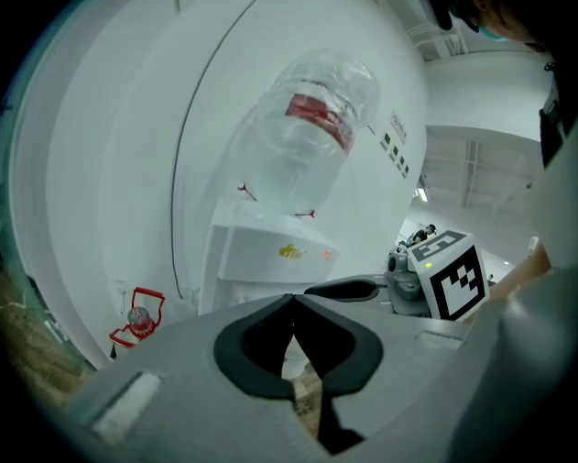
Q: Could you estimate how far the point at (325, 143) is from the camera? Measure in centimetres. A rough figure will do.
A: I'd say 24 cm.
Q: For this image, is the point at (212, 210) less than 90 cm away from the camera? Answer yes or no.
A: yes
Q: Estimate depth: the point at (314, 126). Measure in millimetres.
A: Estimated at 219 mm.
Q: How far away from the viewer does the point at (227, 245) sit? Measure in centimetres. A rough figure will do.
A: It's about 20 cm away.
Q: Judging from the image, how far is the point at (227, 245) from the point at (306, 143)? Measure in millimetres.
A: I'd say 228 mm.
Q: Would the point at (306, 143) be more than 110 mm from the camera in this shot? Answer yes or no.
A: yes
